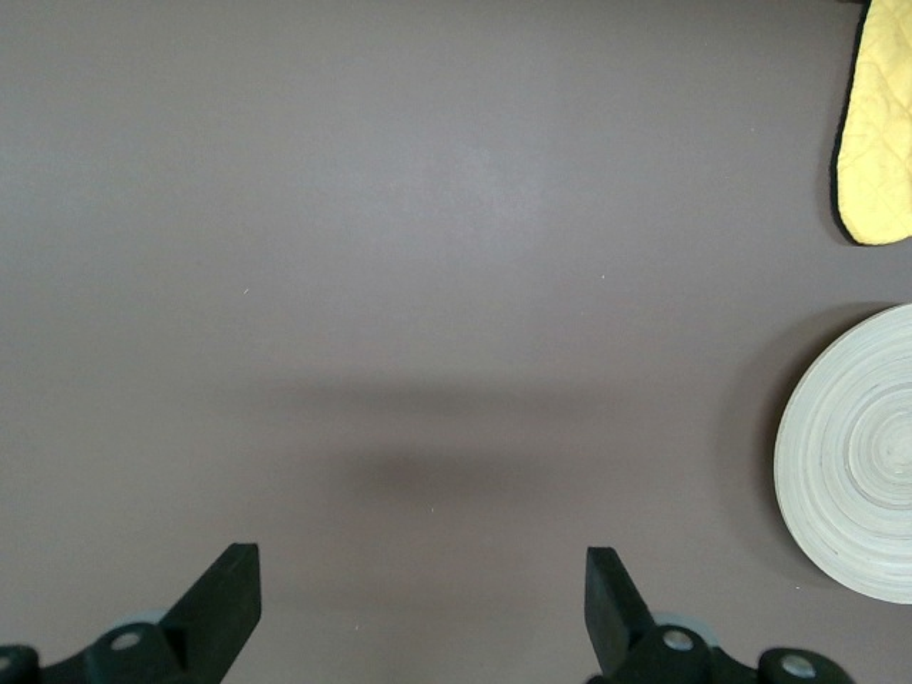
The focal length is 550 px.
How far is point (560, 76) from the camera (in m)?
0.498
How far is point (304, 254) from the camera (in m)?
0.516
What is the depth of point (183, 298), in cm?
51.9
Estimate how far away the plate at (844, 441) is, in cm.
54.3
